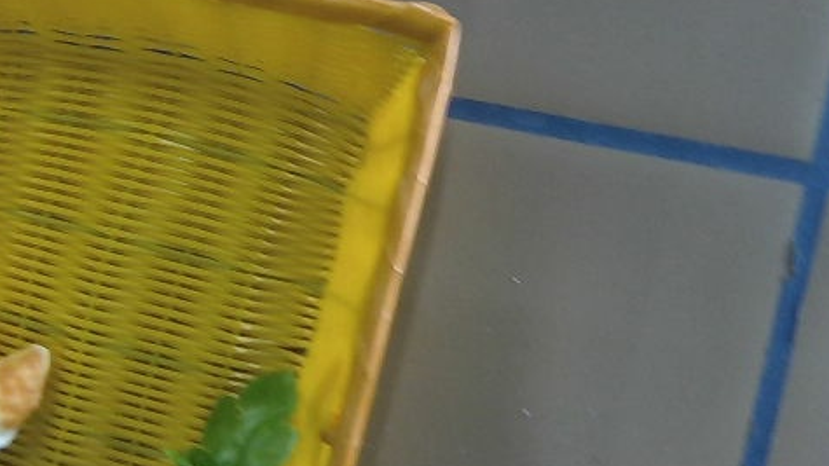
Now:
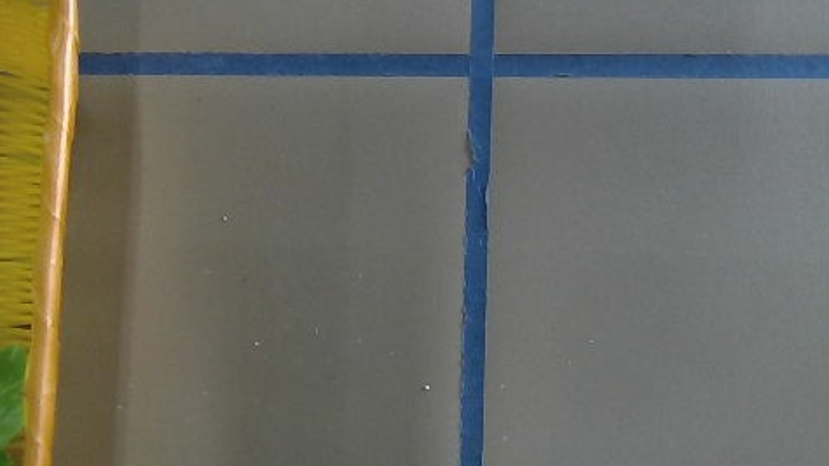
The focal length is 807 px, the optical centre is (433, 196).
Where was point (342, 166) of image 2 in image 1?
[650, 252]
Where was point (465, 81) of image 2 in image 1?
[798, 188]
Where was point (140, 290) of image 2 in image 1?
[417, 337]
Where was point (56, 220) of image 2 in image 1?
[398, 274]
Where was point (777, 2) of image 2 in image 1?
out of view
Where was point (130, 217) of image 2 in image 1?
[419, 261]
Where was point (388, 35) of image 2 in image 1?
[723, 126]
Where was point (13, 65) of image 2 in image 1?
[335, 89]
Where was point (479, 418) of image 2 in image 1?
out of view
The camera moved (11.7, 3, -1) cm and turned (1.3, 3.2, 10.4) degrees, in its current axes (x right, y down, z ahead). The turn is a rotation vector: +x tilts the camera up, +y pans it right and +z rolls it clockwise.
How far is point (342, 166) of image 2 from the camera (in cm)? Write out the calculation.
Match in image 1: (650, 252)
Lens distortion: small
Without the rotation = (650, 252) rotated by (-1.3, -3.2, -10.4) degrees = (611, 234)
Shift in x = 611 - 342 = 269 px
Pixels from centre = 611 - 433 = 178 px
Depth = (focal length × move right - pixels from centre × move ahead) / shift = (807 × 11.7 - 178 × (-1)) / 269 = (9441.9 - (-178)) / 269 = 9619.9 / 269 = 35.8 cm
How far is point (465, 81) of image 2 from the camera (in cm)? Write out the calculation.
Match in image 1: (798, 188)
Lens distortion: small
Without the rotation = (798, 188) rotated by (-1.3, -3.2, -10.4) degrees = (739, 146)
Shift in x = 739 - 465 = 274 px
Pixels from centre = 739 - 433 = 306 px
Depth = (focal length × move right - pixels from centre × move ahead) / shift = (807 × 11.7 - 306 × (-1)) / 274 = (9441.9 - (-306)) / 274 = 9747.9 / 274 = 35.6 cm
